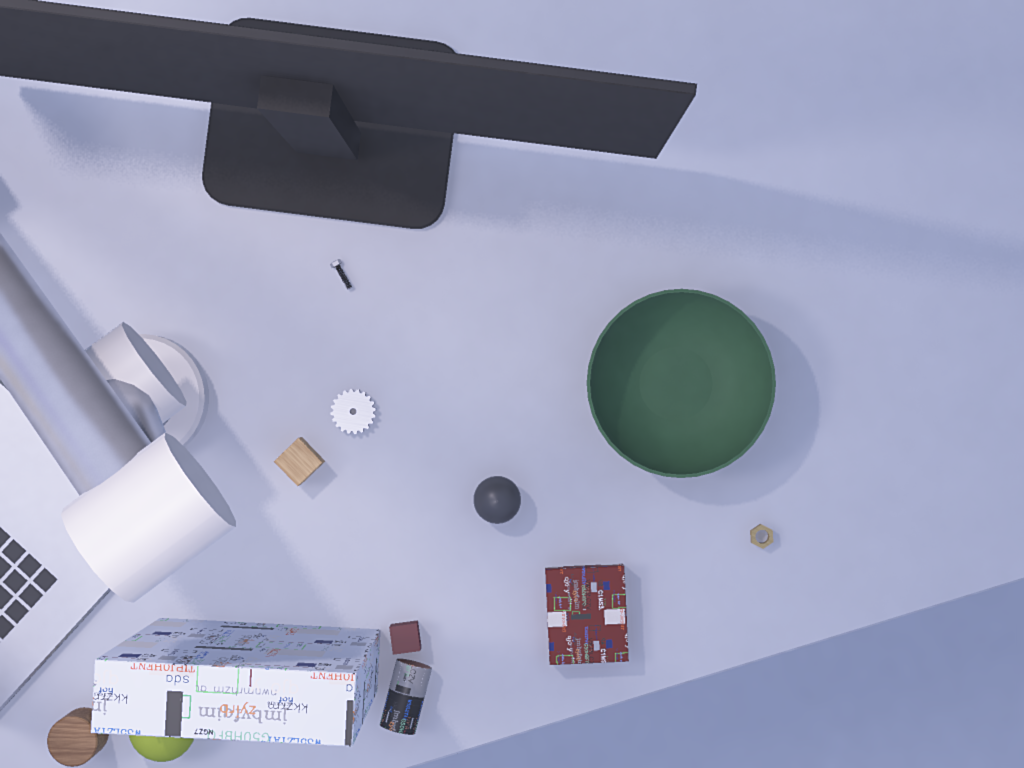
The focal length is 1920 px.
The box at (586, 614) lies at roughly 171 cm from the camera.
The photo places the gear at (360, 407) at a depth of 173 cm.
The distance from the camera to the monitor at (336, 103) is 150 cm.
